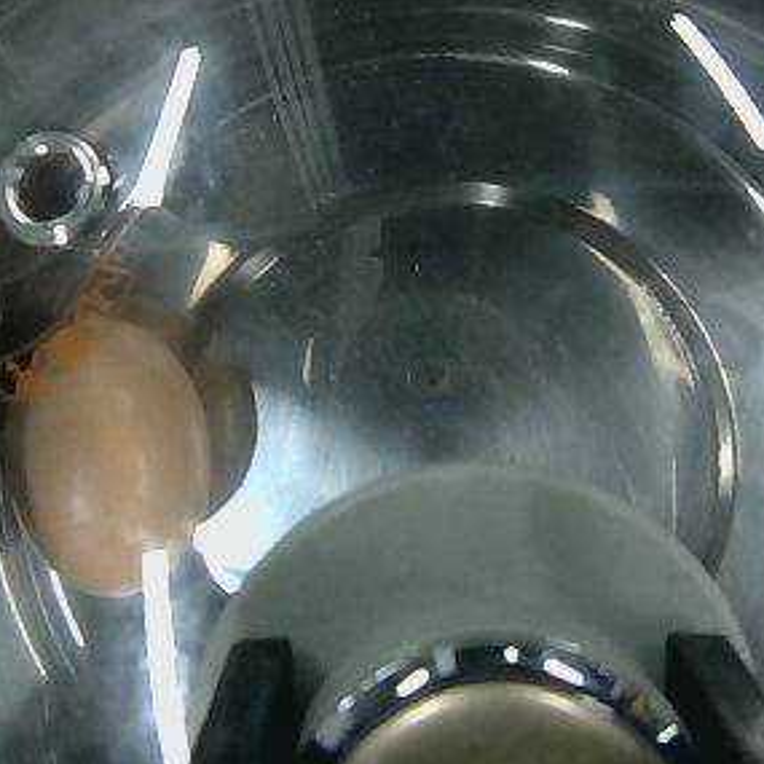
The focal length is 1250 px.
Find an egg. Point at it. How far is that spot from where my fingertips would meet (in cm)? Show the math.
Where the fingertips would meet: at (475, 703), depth ≈ 16.0 cm
Egg: at (113, 430), depth ≈ 25.4 cm
Forward = object depth − fingertip depth = 25.4 − 16.0 = 9.4 cm
Right of the fingertips ≈ -6.7 cm
Down from the fingertips ≈ -2.2 cm
Total distance = √(forward² + right² + down²) = √(9.4² + (-6.7)² + (-2.2)²) = 11.8 cm
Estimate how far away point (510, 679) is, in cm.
13.7
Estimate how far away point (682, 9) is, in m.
0.199
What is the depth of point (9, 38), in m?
0.191
